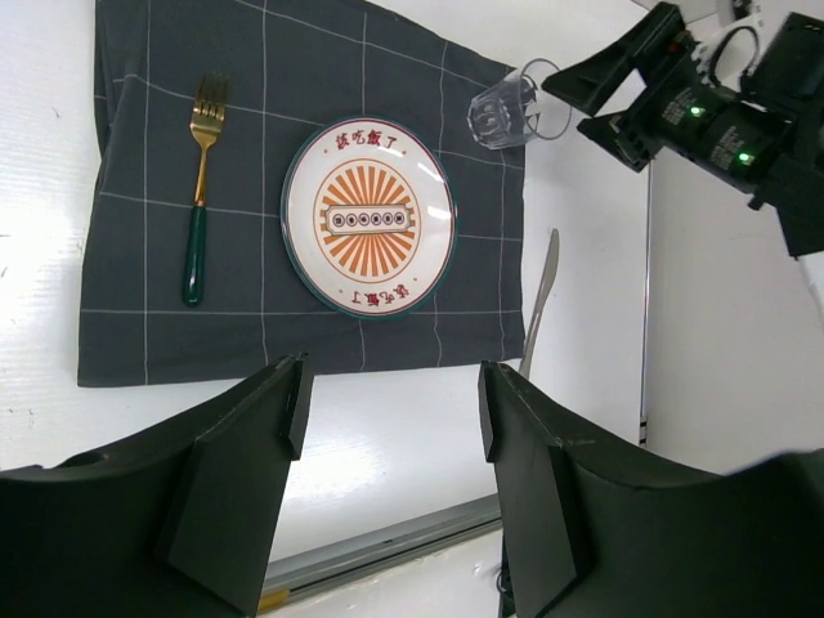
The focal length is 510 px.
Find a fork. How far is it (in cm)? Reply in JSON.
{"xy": [210, 102], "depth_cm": 41.8}
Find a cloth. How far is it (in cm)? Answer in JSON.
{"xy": [307, 65], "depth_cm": 46.5}
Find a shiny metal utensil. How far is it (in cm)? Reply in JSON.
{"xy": [554, 254], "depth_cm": 68.1}
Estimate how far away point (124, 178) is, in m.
0.385
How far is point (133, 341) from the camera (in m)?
0.396
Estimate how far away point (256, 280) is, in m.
0.454
